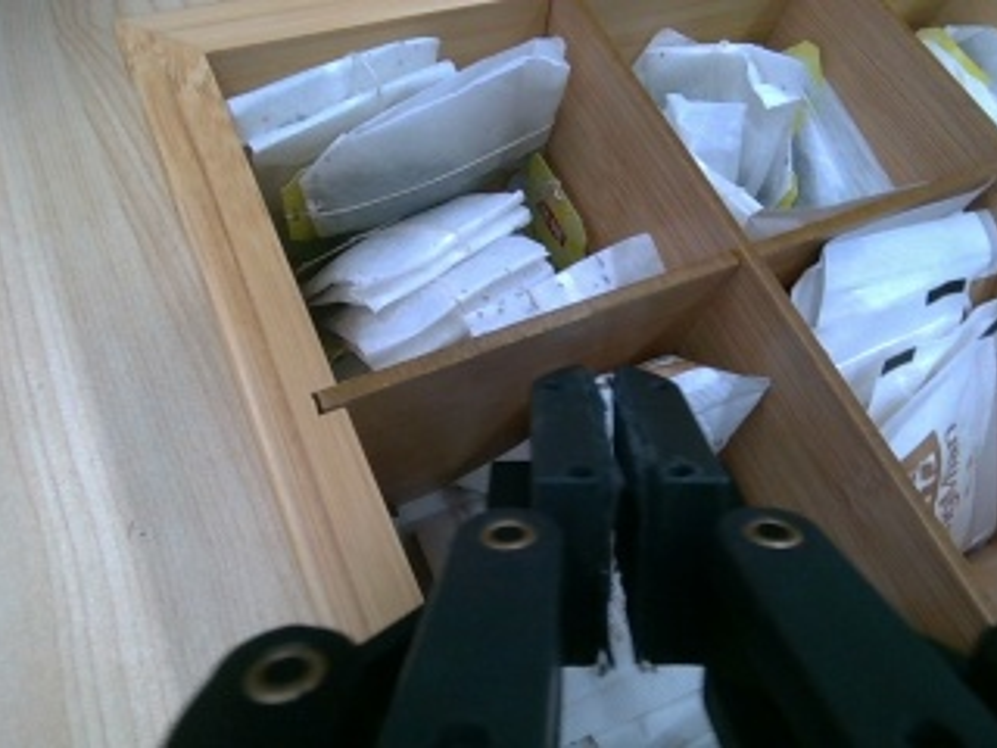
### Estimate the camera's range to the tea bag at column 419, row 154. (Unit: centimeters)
I'd estimate 12.9cm.

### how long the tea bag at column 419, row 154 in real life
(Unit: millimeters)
Estimated 56mm.

